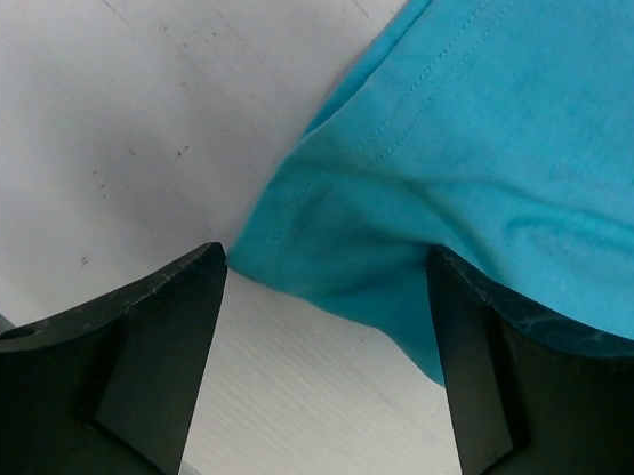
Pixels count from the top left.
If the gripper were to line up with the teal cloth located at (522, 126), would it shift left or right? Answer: right
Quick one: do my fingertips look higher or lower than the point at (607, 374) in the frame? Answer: higher
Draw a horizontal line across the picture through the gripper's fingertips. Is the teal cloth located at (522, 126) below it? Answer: no
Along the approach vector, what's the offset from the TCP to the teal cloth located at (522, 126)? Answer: around 2.3 centimetres
